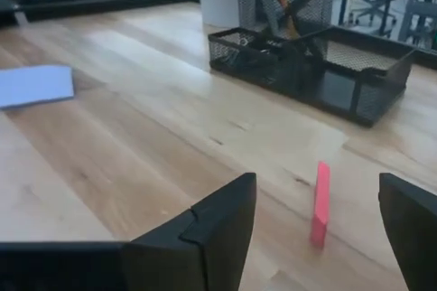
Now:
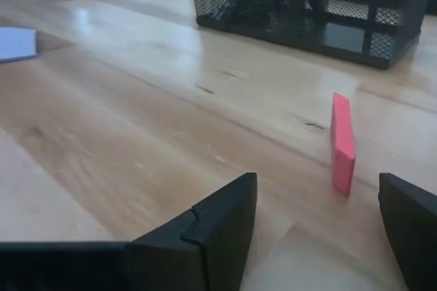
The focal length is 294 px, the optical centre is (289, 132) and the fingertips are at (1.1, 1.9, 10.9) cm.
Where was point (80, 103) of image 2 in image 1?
[115, 150]
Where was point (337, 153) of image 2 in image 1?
[315, 217]
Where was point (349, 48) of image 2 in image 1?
[340, 105]
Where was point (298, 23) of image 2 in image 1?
[298, 76]
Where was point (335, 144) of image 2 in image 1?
[314, 207]
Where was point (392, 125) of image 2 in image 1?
[366, 185]
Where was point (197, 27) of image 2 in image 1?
[210, 71]
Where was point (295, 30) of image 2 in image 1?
[295, 84]
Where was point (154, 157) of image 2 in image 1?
[177, 205]
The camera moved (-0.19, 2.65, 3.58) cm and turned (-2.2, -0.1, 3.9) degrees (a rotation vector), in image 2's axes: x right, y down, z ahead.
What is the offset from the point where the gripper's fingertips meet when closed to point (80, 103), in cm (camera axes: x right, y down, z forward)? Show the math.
Same point in image 1: (115, 150)
Lens distortion: small
Without the rotation = (115, 150) rotated by (2.2, 0.1, -3.9) degrees = (117, 150)
Parallax in y = 150 - 103 = 47 px
Pixels from centre = 150 - 132 = 18 px
Depth = (focal length × move down - pixels from centre × move ahead) / parallax = (294 × 2.65 - 18 × 3.58) / 47 = (779.1 - 64.44) / 47 = 714.66 / 47 = 15.2 cm
Right of the camera ≈ -11.0 cm
Down from the camera ≈ -1.5 cm
Offset = (right, down, depth) - fingertips = (-11.0, -1.5, 15.2) - (1.1, 1.9, 10.9) = (-12.1, -3.4, 4.3) cm
Between the fingers? no
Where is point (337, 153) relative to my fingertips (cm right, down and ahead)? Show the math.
Same point in image 1: (315, 217)
Lens distortion: small
Without the rotation = (315, 217) rotated by (2.2, 0.1, -3.9) degrees = (321, 203)
Parallax in y = 203 - 153 = 50 px
Pixels from centre = 203 - 132 = 71 px
Depth = (focal length × move down - pixels from centre × move ahead) / parallax = (294 × 2.65 - 71 × 3.58) / 50 = (779.1 - 254.18) / 50 = 524.92 / 50 = 10.5 cm
Right of the camera = (x - centre x) × depth / focal length = (337 - 289) × 10.5 / 294 = 1.7 cm
Down from the camera = (y - centre y) × depth / focal length = (153 - 132) × 10.5 / 294 = 0.8 cm
Offset = (right, down, depth) - fingertips = (1.7, 0.8, 10.5) - (1.1, 1.9, 10.9) = (0.6, -1.1, -0.4) cm
Between the fingers? maybe
